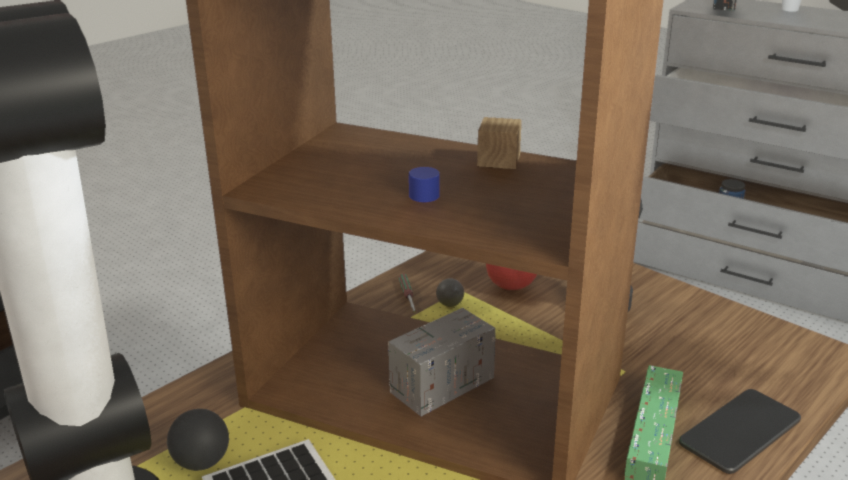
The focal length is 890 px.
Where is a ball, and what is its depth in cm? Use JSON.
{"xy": [198, 439], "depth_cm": 99.7}
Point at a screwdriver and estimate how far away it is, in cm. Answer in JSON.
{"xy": [407, 289], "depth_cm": 136.5}
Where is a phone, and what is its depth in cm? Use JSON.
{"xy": [739, 430], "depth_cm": 107.9}
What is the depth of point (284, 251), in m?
1.141
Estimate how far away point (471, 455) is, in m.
1.034
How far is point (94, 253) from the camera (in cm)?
305.2
